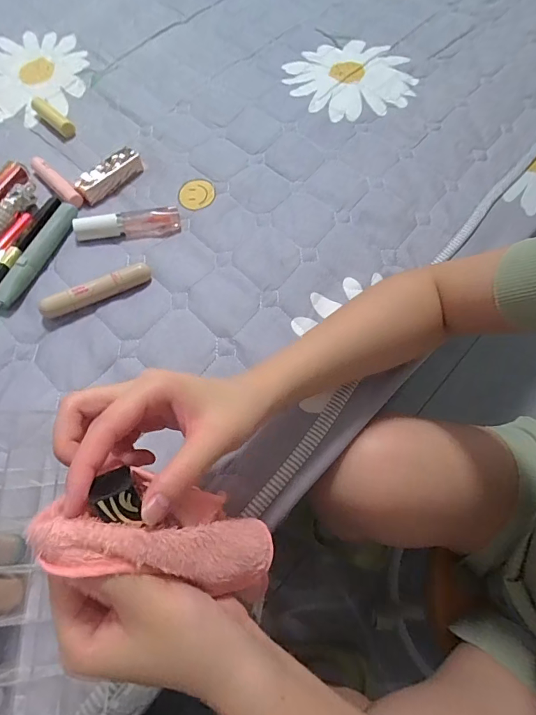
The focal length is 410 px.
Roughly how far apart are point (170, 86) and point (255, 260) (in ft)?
1.05

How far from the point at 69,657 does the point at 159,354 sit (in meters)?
0.23

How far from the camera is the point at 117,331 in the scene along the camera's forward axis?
0.38 metres

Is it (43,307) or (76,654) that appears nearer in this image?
(76,654)

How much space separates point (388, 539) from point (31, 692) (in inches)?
11.96

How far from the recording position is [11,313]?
1.267 feet

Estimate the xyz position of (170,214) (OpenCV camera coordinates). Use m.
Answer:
(-0.102, -0.150, 0.434)

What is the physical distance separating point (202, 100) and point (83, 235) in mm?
268

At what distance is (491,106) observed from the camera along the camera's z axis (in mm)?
541

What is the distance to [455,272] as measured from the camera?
35.0 centimetres

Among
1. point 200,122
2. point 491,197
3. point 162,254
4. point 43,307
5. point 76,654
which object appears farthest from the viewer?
point 200,122

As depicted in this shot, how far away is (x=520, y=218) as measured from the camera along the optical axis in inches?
18.75

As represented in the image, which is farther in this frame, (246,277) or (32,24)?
(32,24)

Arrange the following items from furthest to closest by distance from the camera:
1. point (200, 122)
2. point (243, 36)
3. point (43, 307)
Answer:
point (243, 36)
point (200, 122)
point (43, 307)

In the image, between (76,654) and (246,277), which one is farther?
(246,277)

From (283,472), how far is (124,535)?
0.545 feet

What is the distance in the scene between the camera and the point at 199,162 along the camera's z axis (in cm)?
48.8

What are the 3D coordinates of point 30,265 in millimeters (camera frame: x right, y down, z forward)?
(-226, -87, 394)

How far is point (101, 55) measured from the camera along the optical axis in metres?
0.58

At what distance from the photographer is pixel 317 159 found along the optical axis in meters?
0.49

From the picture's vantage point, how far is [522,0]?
2.136ft

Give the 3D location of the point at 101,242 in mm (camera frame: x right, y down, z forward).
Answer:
(-172, -118, 426)

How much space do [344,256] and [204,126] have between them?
0.27 m
